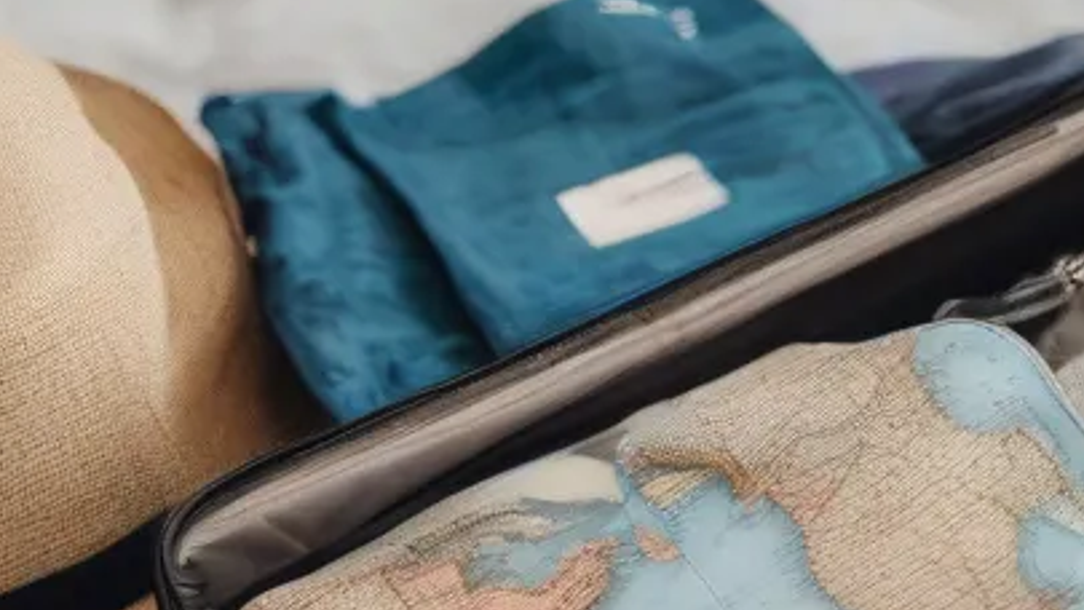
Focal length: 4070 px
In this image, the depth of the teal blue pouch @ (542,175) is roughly 1.36 m.
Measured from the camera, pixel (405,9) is 1.47 m away.
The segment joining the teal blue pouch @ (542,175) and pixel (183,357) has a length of 0.15 m.
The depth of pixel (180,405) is 1.27 m.
